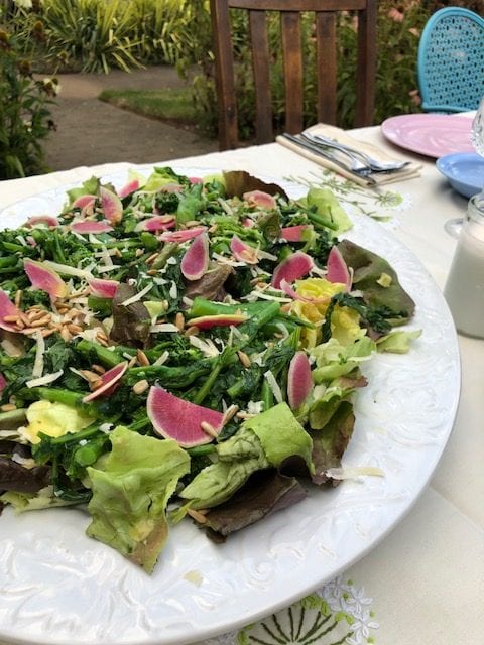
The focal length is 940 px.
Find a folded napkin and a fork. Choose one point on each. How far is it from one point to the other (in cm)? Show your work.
Folded napkin: pixel (359, 146), depth ≈ 130.7 cm
Fork: pixel (355, 153), depth ≈ 128.7 cm
Difference across the image ≈ 1.6 cm
Depth difference = 130.7 − 128.7 = 2.0 cm
Distance = √(difference across the image² + depth difference²) = √(1.6² + 2.0²) = 2.6 cm
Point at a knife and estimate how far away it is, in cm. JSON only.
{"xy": [330, 158], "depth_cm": 129.6}
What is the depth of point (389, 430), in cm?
84.4
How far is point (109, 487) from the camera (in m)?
0.769
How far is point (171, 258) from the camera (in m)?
0.958
